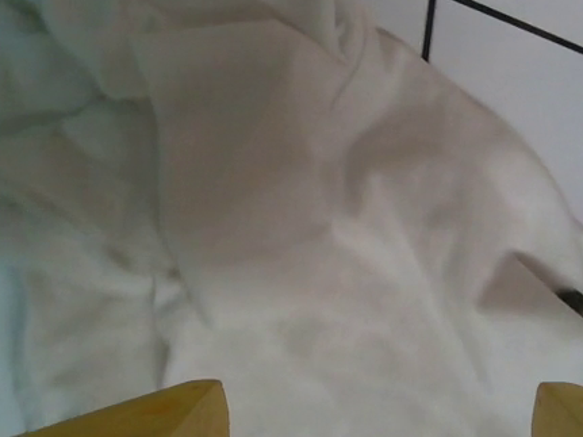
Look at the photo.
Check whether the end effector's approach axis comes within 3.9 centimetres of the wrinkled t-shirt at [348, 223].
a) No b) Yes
b)
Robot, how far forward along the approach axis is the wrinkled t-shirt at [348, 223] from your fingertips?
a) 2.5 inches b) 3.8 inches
b)
